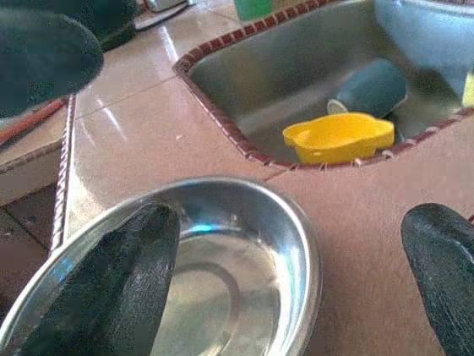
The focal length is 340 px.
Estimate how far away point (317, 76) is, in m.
0.589
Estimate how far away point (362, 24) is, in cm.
54.0
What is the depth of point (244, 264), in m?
0.177
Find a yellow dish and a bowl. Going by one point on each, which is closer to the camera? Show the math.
Yellow dish: pixel (333, 139), depth ≈ 41.7 cm
Bowl: pixel (241, 310), depth ≈ 15.8 cm
Comparison: 15.8 < 41.7
Closer to the camera: bowl
